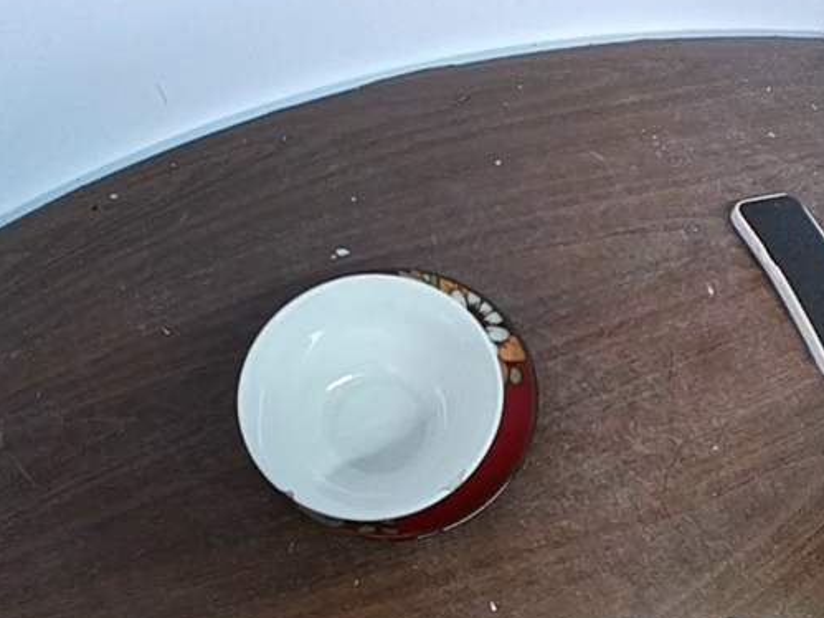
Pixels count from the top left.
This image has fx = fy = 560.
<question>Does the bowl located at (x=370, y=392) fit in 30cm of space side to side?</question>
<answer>yes</answer>
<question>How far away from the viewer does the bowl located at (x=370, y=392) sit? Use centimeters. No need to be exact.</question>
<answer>~29cm</answer>
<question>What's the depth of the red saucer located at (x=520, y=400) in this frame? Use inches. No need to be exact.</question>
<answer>~11in</answer>
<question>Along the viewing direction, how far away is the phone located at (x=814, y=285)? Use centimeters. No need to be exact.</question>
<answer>~32cm</answer>
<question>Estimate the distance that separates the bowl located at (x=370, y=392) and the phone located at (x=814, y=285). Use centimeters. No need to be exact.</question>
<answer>~32cm</answer>
